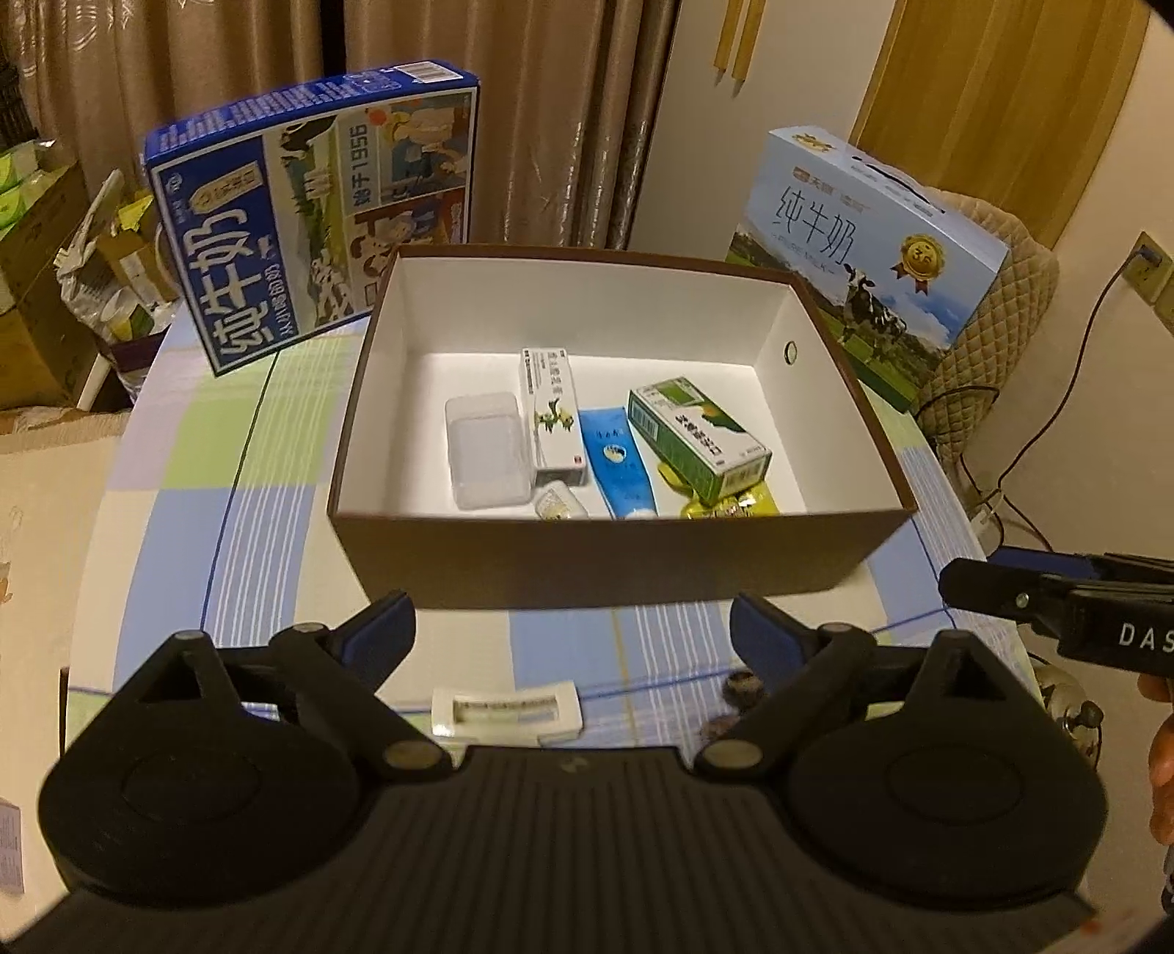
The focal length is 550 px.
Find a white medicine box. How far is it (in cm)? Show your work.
Position in the image: (550, 406)
Endpoints: (528, 418), (578, 410)
Apparent size = √((578 - 528)² + (418 - 410)²) = 51 px
Physical size ≈ 3.9 cm
Depth = focal length × physical size / apparent size = 550 × 3.9 / 51 = 42.1 cm
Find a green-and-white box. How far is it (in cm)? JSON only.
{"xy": [697, 436], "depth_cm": 39.8}
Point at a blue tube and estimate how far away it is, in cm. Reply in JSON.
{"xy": [615, 462], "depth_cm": 42.0}
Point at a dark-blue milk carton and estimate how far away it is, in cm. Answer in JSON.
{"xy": [315, 213], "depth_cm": 37.9}
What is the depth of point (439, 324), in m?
0.450
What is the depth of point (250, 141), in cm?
29.5
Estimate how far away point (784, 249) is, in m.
0.532
